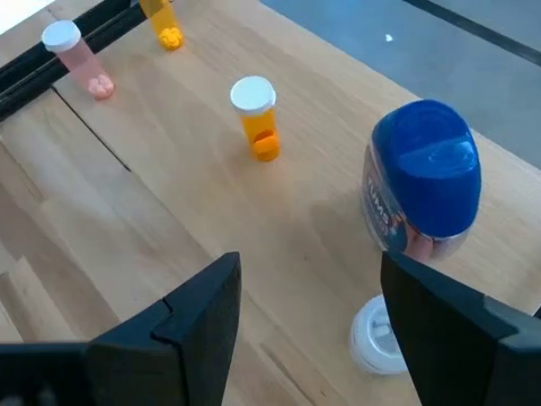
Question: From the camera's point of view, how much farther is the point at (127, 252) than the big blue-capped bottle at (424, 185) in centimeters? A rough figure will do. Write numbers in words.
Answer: twenty-seven centimetres

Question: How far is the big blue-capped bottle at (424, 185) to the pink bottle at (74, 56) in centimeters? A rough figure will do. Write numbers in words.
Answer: twenty-seven centimetres

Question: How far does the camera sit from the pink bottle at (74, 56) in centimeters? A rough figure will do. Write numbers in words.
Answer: twenty-eight centimetres

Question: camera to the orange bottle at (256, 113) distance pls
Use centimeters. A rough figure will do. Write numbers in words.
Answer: twenty-two centimetres

